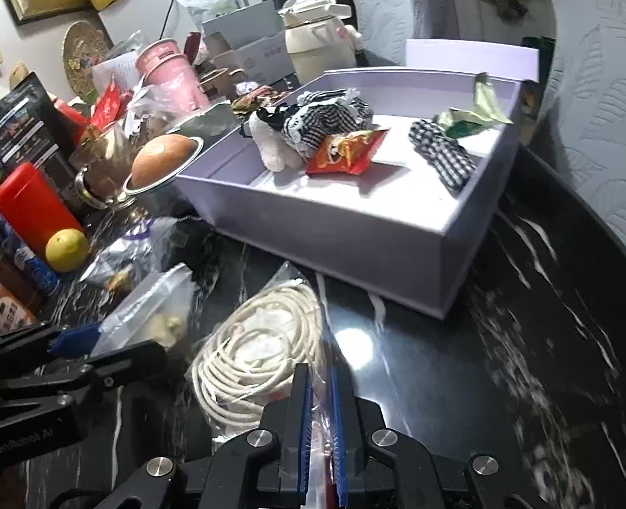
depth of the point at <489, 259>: 177 mm
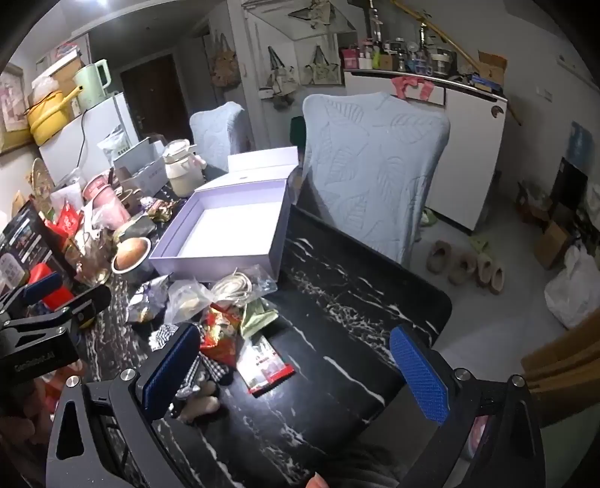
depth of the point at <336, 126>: 588 mm
